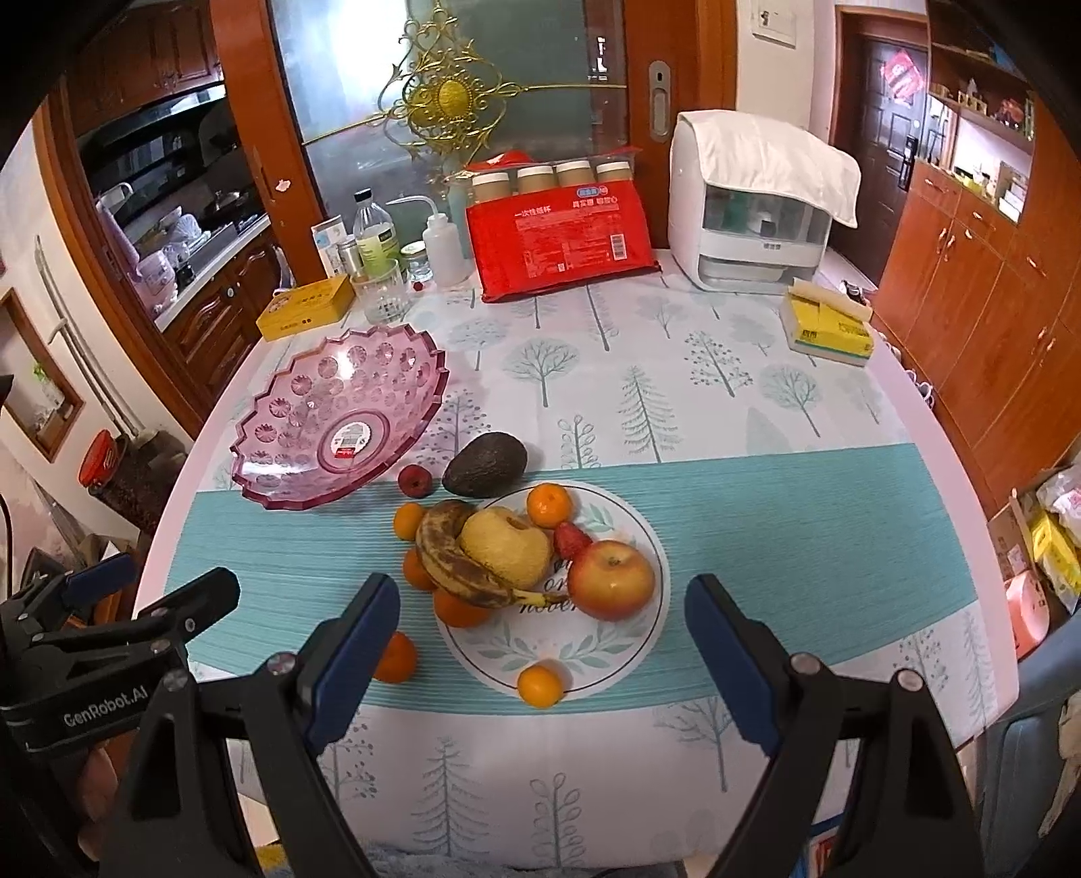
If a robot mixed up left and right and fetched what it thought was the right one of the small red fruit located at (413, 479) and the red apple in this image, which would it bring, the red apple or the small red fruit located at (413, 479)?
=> the small red fruit
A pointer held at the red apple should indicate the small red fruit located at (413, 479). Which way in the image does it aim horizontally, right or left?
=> left
